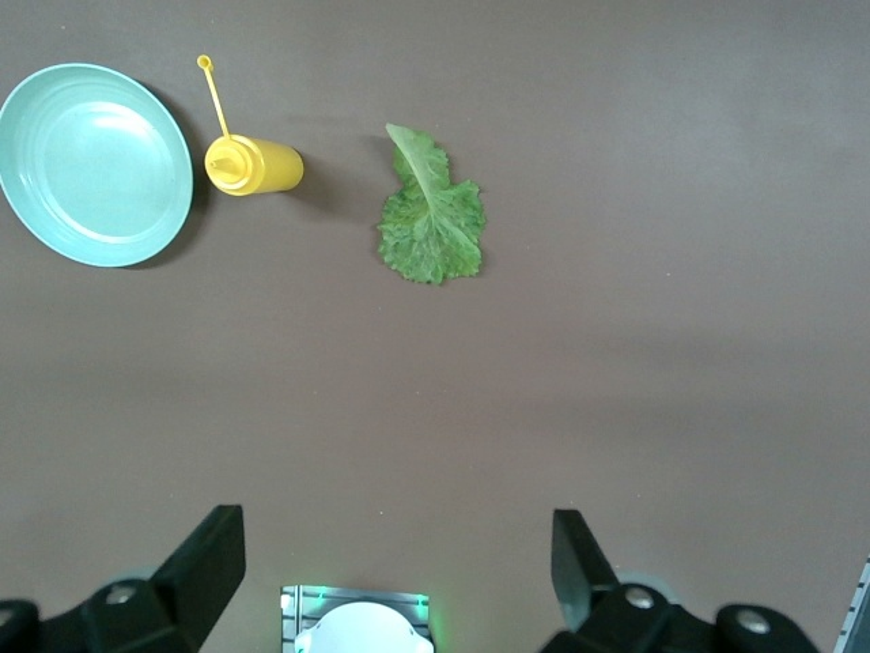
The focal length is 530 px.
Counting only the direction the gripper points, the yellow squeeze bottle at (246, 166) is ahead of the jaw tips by 11 inches.
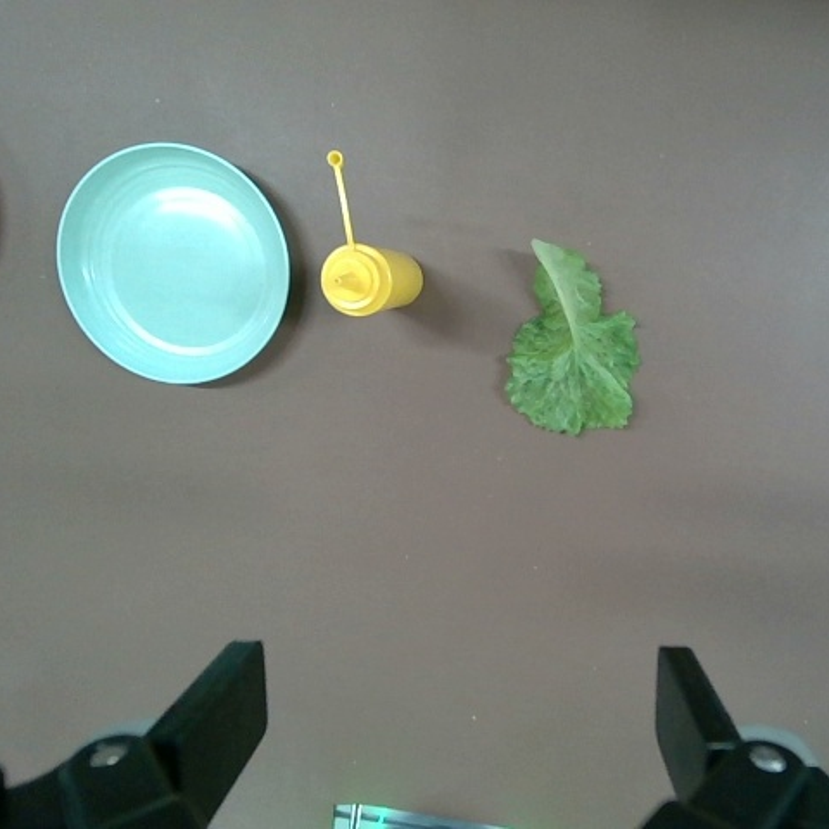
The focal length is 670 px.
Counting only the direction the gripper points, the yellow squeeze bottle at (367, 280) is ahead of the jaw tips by 11 inches.
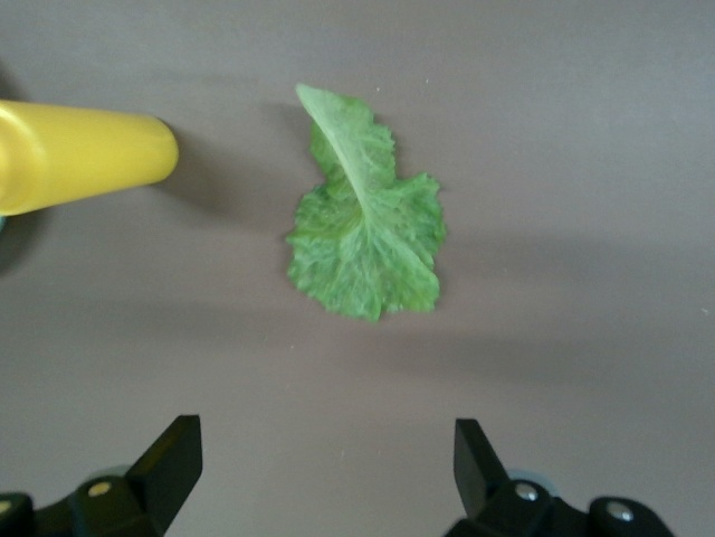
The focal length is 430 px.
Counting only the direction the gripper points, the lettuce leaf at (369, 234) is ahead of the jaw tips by 6 inches.
